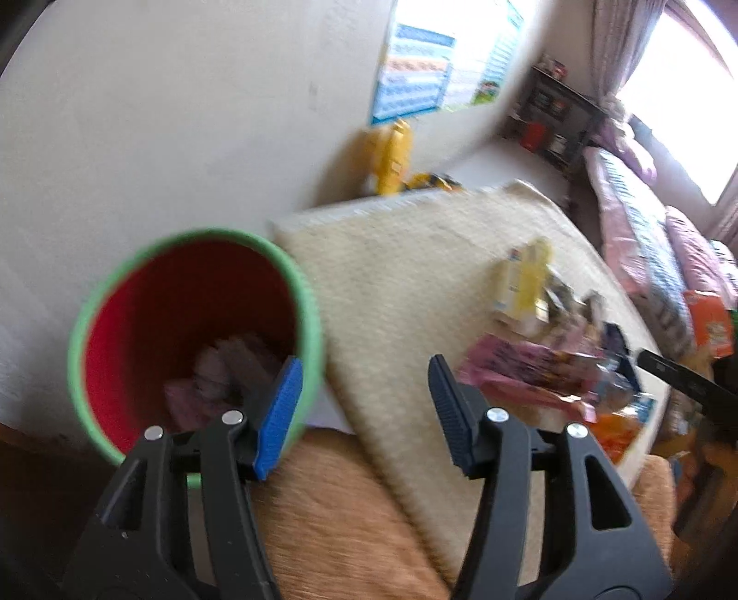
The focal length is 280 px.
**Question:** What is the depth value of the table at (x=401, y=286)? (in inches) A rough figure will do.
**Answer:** approximately 11 inches

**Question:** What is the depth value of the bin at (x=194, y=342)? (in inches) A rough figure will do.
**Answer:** approximately 13 inches

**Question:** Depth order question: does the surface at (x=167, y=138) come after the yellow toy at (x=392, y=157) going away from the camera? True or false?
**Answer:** false

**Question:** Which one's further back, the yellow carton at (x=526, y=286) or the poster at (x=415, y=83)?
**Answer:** the poster

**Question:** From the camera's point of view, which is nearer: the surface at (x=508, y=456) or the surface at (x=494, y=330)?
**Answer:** the surface at (x=508, y=456)

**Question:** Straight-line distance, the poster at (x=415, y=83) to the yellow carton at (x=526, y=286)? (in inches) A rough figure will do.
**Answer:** approximately 26 inches

